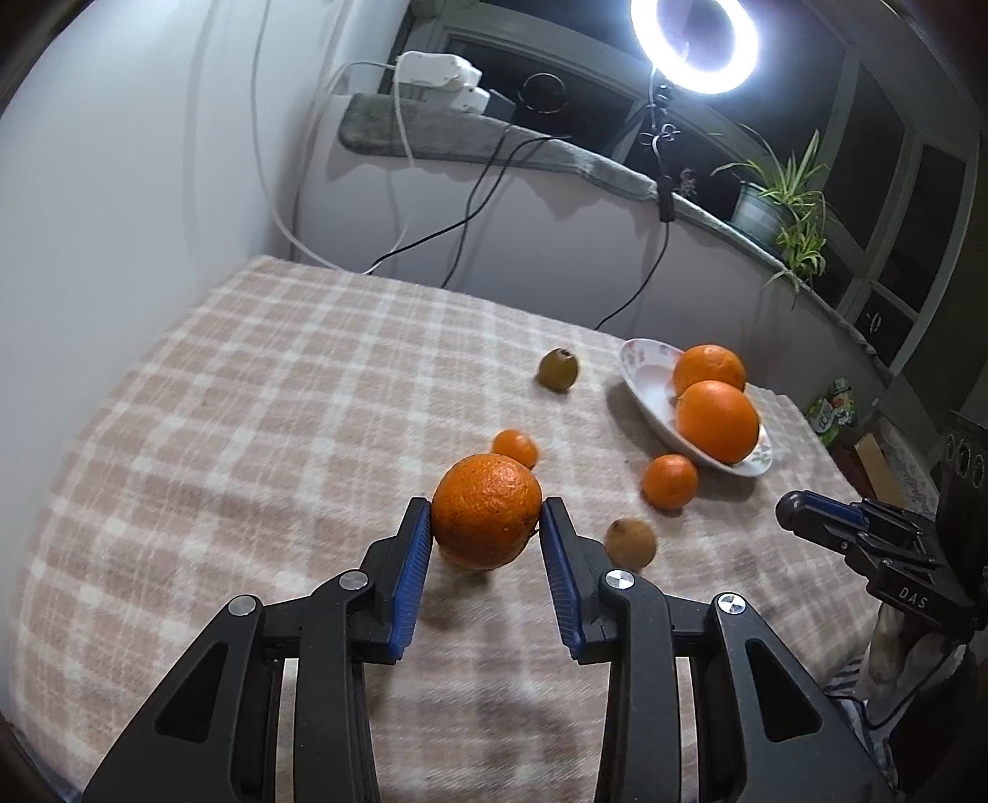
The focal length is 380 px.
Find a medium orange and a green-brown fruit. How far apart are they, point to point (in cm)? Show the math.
Medium orange: pixel (715, 416), depth ≈ 24.9 cm
Green-brown fruit: pixel (560, 366), depth ≈ 28.7 cm
Gap across the image ≈ 12.1 cm
Depth gap = 28.7 - 24.9 = 3.8 cm
Distance = √(gap across the image² + depth gap²) = √(12.1² + 3.8²) = 12.7 cm
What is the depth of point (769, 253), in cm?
50.7
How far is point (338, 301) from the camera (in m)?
0.306
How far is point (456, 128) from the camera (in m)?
0.374
